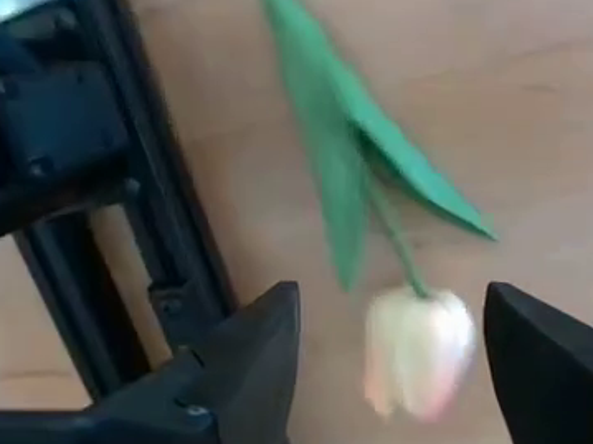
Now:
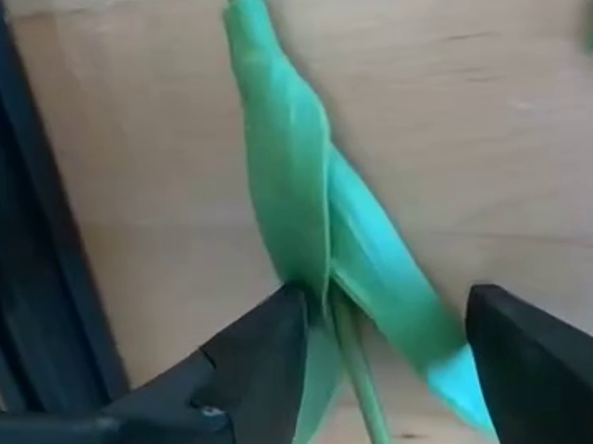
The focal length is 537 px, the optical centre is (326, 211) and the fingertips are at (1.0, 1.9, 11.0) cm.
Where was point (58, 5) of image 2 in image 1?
[158, 2]
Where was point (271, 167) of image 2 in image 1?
[296, 66]
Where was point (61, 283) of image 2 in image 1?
[180, 193]
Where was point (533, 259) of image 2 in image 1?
[454, 87]
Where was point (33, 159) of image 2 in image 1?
[152, 100]
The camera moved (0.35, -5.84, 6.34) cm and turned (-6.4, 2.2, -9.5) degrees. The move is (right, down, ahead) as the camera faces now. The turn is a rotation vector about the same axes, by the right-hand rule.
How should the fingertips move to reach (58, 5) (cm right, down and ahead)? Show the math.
Match in image 1: (158, 2)
Lens distortion: small
With the camera's turn undone = (158, 2) rotated by (6.4, -2.2, 9.5) degrees = (170, -102)
Shift in x = 170 − 58 = 112 px
Pixels from centre = 170 − 326 = -156 px
Depth = (focal length × move right − pixels from centre × move ahead) ÷ shift = (537 × 0.35 − (-156) × 6.34) ÷ 112 = (187.95 − (-989.04)) ÷ 112 = 1176.99 ÷ 112 = 10.5 cm
Right of the camera = (x − centre x) × depth ÷ focal length = (58 − 326) × 10.5 ÷ 537 = -5.2 cm
Down from the camera = (y − centre y) × depth ÷ focal length = (5 − 211) × 10.5 ÷ 537 = -4.0 cm
Offset = (right, down, depth) − fingertips = (-5.2, -4.0, 10.5) − (1.0, 1.9, 11.0) = (-6.2, -5.9, -0.5) cm
Would the fingertips close on that exact spot? no
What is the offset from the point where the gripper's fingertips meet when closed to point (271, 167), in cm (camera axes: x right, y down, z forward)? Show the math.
Match in image 1: (296, 66)
Lens distortion: small
With the camera's turn undone = (296, 66) rotated by (6.4, -2.2, 9.5) degrees = (304, -6)
Shift in y = -6 − 167 = -173 px
Pixels from centre = -6 − 211 = -217 px
Depth = (focal length × move down − pixels from centre × move ahead) ÷ shift = (537 × (-5.84) − (-217) × 6.34) ÷ (-173) = (-3136.08 − (-1375.78)) ÷ (-173) = -1760.3 ÷ (-173) = 10.2 cm
Right of the camera = (x − centre x) × depth ÷ focal length = (271 − 326) × 10.2 ÷ 537 = -1.0 cm
Down from the camera = (y − centre y) × depth ÷ focal length = (167 − 211) × 10.2 ÷ 537 = -0.8 cm
Offset = (right, down, depth) − fingertips = (-1.0, -0.8, 10.2) − (1.0, 1.9, 11.0) = (-2.0, -2.7, -0.8) cm
Would the fingertips close on that exact spot? no
